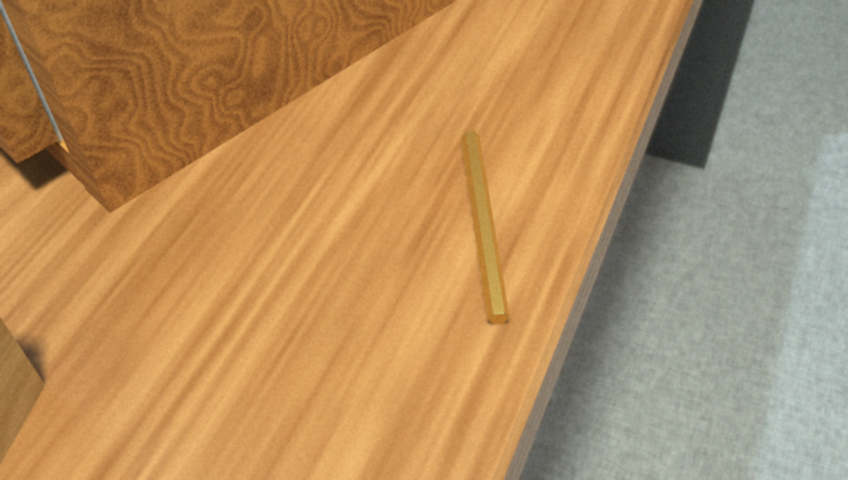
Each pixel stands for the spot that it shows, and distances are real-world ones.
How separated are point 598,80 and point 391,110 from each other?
6.3cm

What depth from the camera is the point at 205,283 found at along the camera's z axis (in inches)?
8.71

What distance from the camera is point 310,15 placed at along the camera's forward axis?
252mm

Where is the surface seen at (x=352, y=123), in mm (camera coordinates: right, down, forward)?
(-21, -34, 258)

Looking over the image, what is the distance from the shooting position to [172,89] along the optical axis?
230 mm

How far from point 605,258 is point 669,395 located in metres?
0.203

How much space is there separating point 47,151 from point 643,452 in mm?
812

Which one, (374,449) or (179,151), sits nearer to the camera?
(374,449)

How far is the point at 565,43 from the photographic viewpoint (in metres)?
0.280

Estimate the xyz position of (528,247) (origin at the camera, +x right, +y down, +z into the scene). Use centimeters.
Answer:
(2.6, 0.2, 22.6)

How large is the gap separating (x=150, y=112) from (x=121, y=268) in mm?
40

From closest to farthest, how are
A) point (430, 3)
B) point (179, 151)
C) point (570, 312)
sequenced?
point (570, 312)
point (179, 151)
point (430, 3)

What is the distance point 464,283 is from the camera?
0.219 metres

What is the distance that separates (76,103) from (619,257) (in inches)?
38.16

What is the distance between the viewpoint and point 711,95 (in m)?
1.129

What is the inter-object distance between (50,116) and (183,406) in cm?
8.8

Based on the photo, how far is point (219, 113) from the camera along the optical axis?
0.247 metres

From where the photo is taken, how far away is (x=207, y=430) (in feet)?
0.638

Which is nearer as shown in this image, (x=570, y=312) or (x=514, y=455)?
(x=514, y=455)

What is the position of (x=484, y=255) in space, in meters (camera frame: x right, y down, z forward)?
(0.015, 0.004, 0.219)

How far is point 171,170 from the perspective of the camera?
0.805 feet

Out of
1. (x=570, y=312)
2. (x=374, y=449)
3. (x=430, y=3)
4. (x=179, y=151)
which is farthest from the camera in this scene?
(x=430, y=3)

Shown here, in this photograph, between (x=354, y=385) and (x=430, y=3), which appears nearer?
(x=354, y=385)
